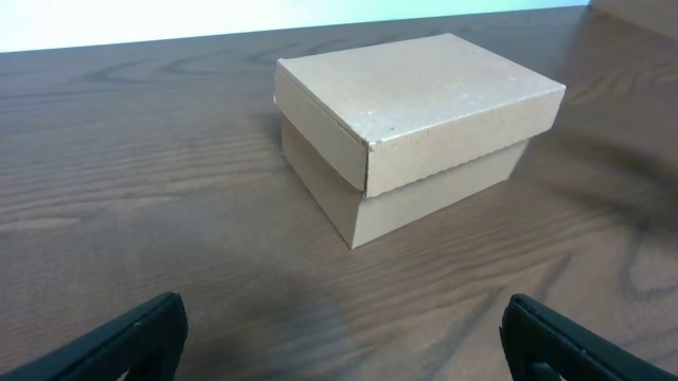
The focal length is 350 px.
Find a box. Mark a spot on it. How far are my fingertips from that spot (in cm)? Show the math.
Where the fingertips would meet: at (338, 312), depth ≈ 9.5 cm
Box: at (415, 114), depth ≈ 22.5 cm
Forward = object depth − fingertip depth = 22.5 − 9.5 = 13.0 cm
Right of the fingertips ≈ 5.0 cm
Down from the fingertips ≈ -8.4 cm
Distance = √(forward² + right² + down²) = √(13.0² + 5.0² + (-8.4)²) = 16.3 cm
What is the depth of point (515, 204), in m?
0.327
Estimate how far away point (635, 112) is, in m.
0.480
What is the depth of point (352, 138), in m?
0.210
